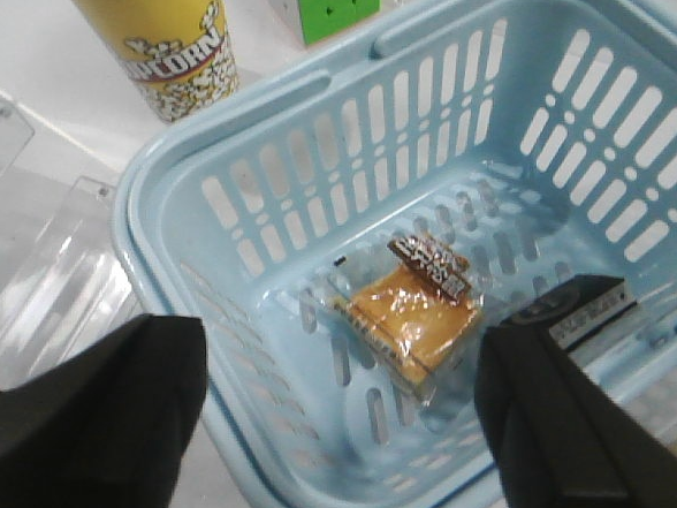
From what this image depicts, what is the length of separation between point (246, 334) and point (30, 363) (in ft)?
0.612

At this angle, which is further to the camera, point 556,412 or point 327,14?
point 327,14

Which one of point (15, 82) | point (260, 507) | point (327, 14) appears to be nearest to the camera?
point (260, 507)

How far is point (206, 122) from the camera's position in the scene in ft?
0.953

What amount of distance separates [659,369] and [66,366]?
0.220 meters

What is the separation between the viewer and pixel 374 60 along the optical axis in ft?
1.049

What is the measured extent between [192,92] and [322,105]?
7.96 inches

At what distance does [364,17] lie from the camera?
1.808ft

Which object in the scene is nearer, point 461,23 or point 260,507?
point 260,507

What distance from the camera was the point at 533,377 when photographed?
94 mm

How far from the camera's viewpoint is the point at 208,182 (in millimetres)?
329

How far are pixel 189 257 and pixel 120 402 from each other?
23.0 cm

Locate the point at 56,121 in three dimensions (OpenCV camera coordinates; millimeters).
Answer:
(-264, -124, 533)

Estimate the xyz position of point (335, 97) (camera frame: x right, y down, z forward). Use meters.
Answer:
(-0.002, -0.089, 0.318)

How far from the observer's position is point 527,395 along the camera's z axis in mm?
90

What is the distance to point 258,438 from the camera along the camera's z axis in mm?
229

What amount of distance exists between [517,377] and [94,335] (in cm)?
41.1

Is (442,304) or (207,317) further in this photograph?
(442,304)

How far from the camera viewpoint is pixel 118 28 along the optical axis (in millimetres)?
399

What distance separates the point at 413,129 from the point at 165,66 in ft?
0.664

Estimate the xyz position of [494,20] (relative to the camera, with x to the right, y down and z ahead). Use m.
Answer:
(0.096, -0.145, 0.344)

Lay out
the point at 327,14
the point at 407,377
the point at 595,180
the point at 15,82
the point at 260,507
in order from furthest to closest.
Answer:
the point at 15,82 > the point at 327,14 > the point at 595,180 > the point at 407,377 > the point at 260,507

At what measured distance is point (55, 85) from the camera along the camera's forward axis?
0.552 metres
